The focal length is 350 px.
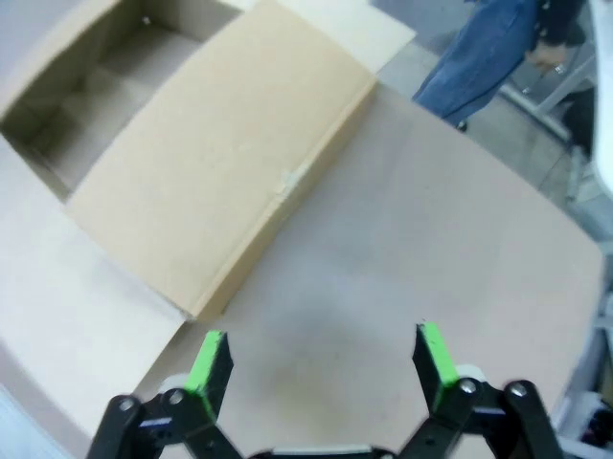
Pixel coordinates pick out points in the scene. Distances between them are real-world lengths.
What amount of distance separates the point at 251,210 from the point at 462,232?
244mm

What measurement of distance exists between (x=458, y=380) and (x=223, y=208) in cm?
18.2

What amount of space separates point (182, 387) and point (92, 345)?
0.169m

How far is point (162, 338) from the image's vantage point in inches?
8.71

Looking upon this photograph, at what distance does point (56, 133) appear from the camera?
346mm

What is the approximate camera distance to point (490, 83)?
77.8cm

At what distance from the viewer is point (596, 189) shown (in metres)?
1.244

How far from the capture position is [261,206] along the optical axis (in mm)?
237

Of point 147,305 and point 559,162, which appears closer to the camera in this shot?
point 147,305

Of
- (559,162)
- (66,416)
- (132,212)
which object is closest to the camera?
(132,212)

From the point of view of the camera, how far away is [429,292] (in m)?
0.342

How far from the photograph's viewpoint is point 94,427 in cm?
19.7

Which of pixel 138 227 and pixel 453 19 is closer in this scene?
pixel 138 227

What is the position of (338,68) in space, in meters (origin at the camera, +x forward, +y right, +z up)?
(0.259, 0.025, 0.138)

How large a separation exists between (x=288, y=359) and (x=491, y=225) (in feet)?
0.888

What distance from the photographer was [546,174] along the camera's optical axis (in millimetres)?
1349

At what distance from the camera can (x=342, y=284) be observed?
0.338m

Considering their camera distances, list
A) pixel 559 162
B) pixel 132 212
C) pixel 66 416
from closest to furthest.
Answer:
1. pixel 132 212
2. pixel 66 416
3. pixel 559 162

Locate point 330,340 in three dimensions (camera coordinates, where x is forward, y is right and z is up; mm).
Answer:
(326, 23, -101)

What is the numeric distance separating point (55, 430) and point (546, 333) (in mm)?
601

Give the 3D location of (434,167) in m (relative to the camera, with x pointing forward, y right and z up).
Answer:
(0.373, 0.145, 0.080)

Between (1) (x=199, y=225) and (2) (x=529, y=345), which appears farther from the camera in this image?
(2) (x=529, y=345)

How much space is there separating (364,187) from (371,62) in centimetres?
13.1
